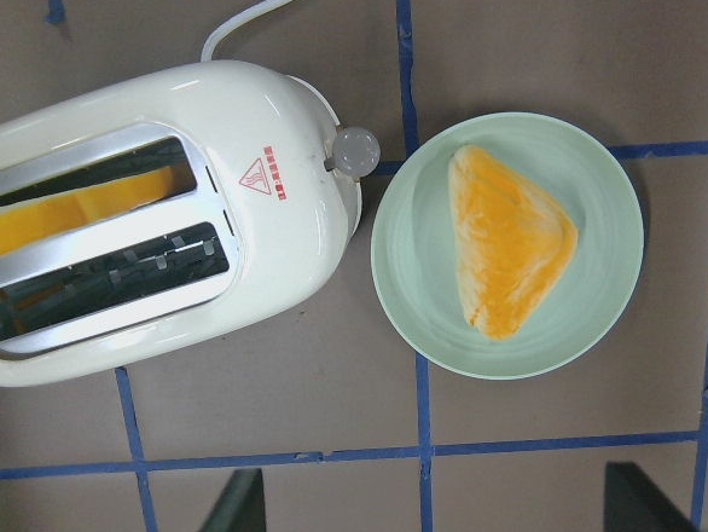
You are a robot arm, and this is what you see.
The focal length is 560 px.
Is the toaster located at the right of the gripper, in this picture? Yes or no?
No
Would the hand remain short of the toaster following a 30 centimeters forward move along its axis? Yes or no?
No
